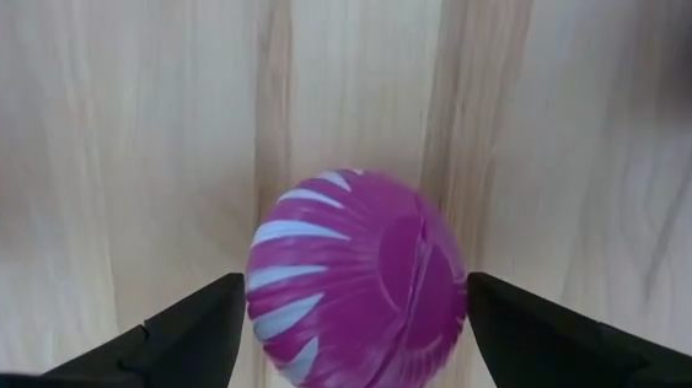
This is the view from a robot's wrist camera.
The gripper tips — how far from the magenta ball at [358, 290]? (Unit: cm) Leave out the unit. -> 2.9
